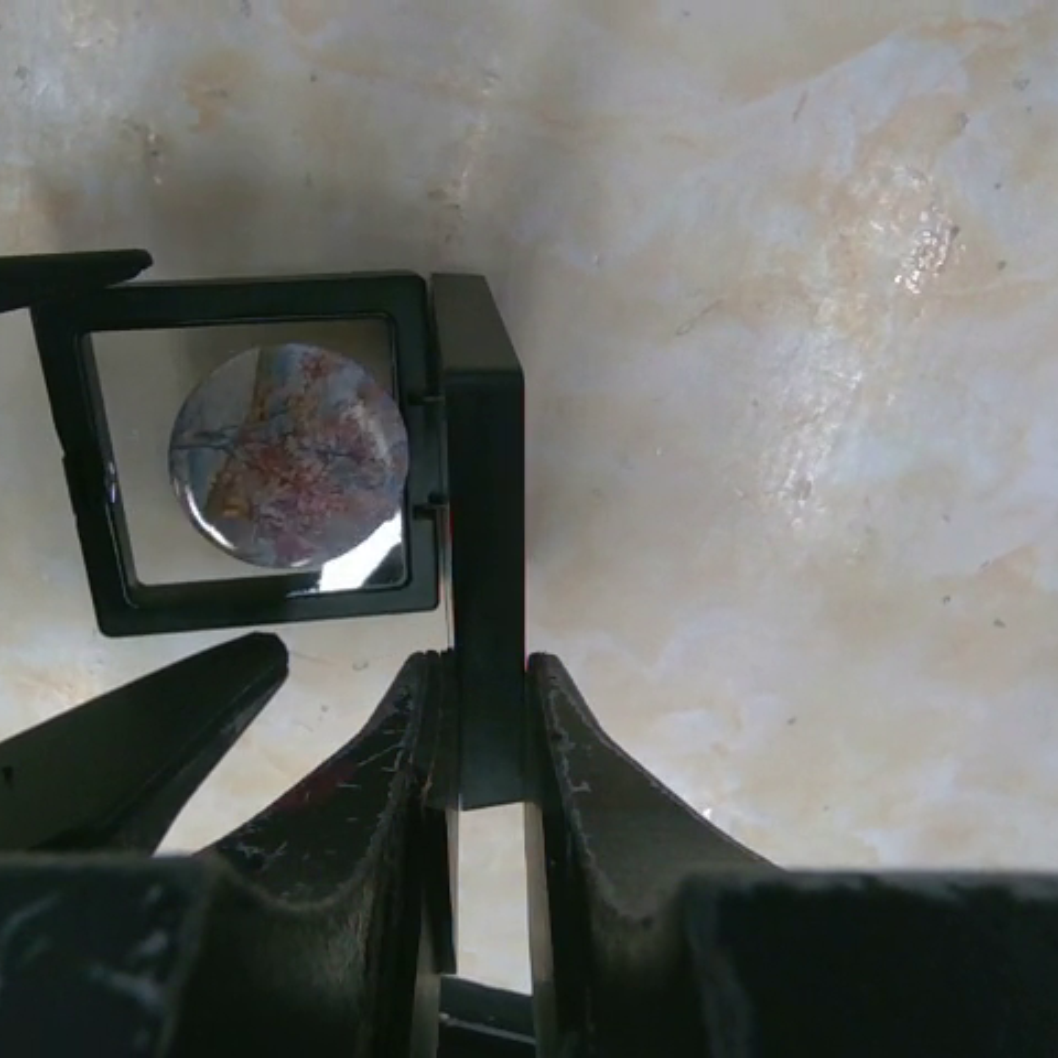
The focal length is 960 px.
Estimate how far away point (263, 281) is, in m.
0.168
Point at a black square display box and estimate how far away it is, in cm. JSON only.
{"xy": [142, 307], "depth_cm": 16.4}
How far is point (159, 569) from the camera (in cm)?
18.8
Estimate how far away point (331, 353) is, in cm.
17.4
